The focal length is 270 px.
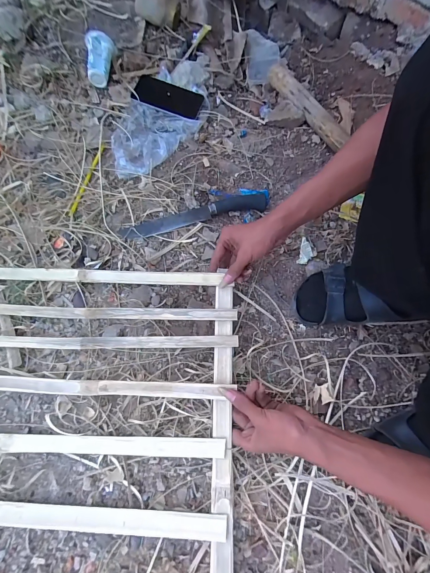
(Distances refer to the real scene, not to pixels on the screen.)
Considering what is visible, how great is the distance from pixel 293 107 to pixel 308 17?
46.5cm

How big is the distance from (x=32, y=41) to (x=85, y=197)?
1.604ft

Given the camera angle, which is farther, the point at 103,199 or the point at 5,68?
the point at 5,68

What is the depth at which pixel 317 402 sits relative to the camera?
43.5cm

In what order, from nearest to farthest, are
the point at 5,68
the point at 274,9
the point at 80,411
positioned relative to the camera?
the point at 80,411
the point at 5,68
the point at 274,9

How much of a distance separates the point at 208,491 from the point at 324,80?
0.913 meters

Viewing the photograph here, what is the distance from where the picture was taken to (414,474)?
29.9 cm

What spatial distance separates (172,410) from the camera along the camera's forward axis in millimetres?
421

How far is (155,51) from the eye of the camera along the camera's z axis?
26.38 inches

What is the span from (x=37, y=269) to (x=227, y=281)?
1.080 ft

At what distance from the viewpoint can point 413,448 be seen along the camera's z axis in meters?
0.385

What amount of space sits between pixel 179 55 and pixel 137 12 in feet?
0.513

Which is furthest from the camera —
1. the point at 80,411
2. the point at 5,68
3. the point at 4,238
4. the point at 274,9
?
the point at 274,9

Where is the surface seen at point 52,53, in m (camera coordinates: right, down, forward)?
(-0.399, -0.573, 0.666)

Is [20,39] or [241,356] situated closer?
[241,356]

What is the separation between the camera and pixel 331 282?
0.462 m

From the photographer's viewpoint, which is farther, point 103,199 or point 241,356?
point 103,199

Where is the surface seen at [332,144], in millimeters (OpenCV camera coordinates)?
(255, -306, 587)

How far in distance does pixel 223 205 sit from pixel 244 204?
4.3 cm

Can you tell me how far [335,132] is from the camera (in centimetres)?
56.9

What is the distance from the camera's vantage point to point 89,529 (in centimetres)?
36.2

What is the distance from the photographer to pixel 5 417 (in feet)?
1.389

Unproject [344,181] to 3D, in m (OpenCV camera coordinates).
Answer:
(0.174, -0.140, 0.364)
